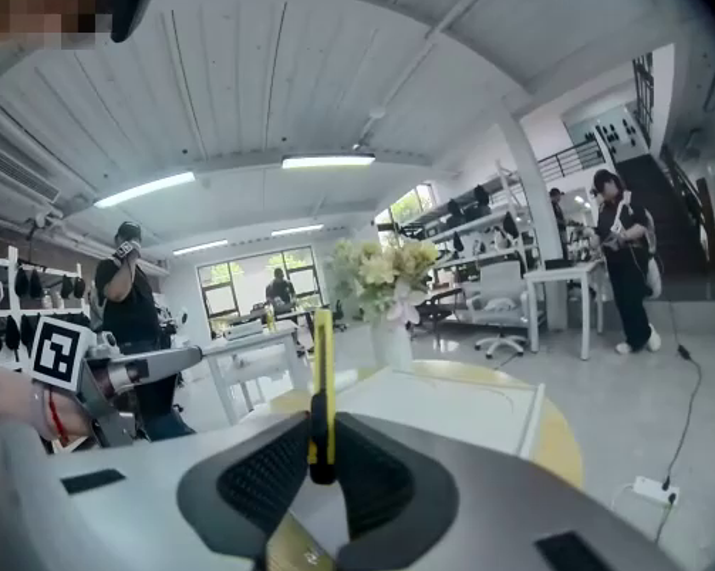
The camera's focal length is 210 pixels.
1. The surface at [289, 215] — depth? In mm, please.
4316
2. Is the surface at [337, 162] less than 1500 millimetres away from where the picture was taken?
no
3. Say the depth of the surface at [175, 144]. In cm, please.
162.8
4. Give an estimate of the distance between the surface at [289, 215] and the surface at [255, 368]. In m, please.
3.765
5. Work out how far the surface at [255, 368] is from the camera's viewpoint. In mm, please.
1268
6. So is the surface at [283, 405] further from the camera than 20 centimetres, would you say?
yes
